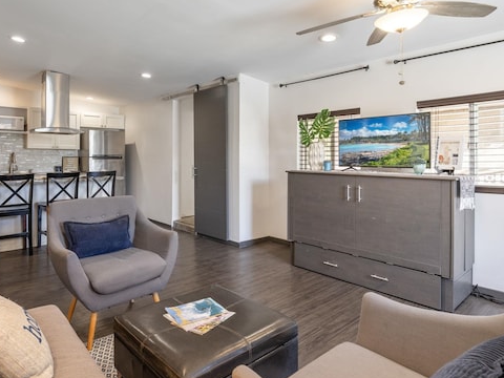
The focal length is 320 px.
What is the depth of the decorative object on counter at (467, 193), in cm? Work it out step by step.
Edge pixels: (466, 175), (467, 209)
True span ≈ 29.2 cm
Apparent span = √((467 − 466)² + (209 − 175)²) = 34 px
Distance = focal length × true span / apparent span = 320 × 29.2 / 34 = 274.8 cm
